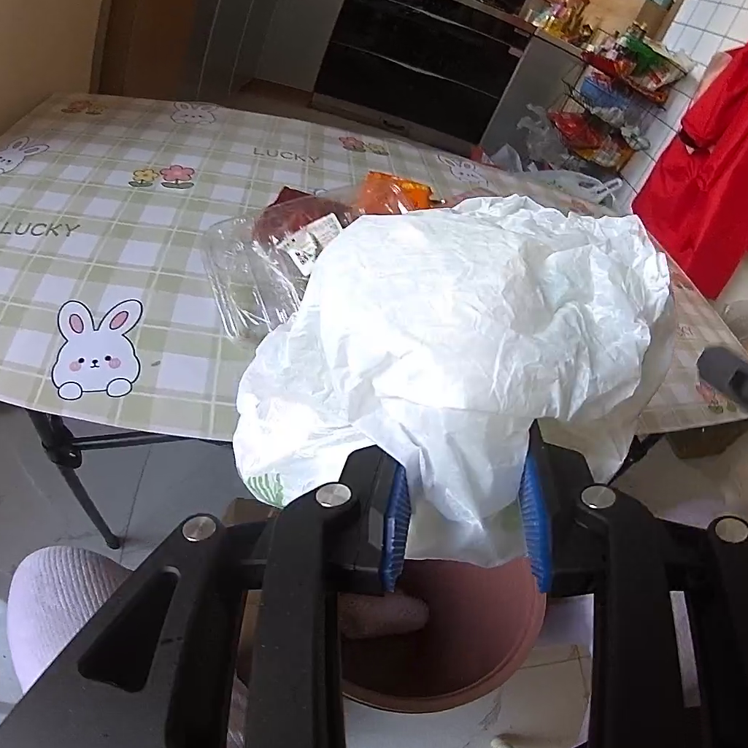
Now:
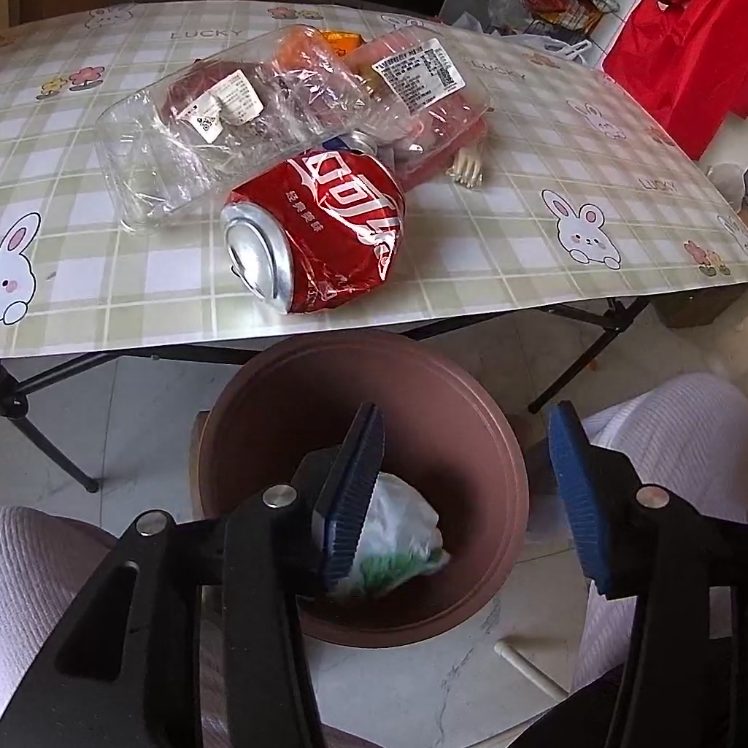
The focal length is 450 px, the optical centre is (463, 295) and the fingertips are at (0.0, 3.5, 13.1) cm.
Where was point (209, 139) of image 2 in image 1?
[305, 273]
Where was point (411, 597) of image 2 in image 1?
[426, 673]
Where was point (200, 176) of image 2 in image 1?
[296, 305]
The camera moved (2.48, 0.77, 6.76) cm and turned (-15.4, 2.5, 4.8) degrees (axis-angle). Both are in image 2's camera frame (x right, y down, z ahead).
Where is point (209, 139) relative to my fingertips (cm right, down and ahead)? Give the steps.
In image 1: (305, 273)
Lens distortion: too large to triangulate
Depth by eye ~ 25.7 cm
Right of the camera ~ -17.2 cm
Down from the camera ~ -10.6 cm
From the fingertips = (right, down, depth) - fingertips = (-17.2, -10.6, 25.7) - (0.0, 3.5, 13.1) = (-17.2, -14.1, 12.6) cm
Between the fingers? no
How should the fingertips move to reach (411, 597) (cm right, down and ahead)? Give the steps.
In image 1: (426, 673)
Lens distortion: too large to triangulate
Depth by eye ~ 29.8 cm
Right of the camera ~ -4.1 cm
Down from the camera ~ 24.0 cm
From the fingertips = (right, down, depth) - fingertips = (-4.1, 24.0, 29.8) - (0.0, 3.5, 13.1) = (-4.1, 20.5, 16.7) cm
Between the fingers? no
